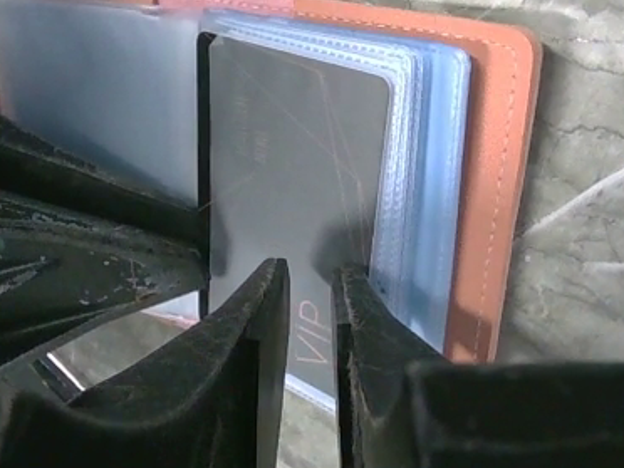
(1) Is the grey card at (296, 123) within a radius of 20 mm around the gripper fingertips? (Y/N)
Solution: N
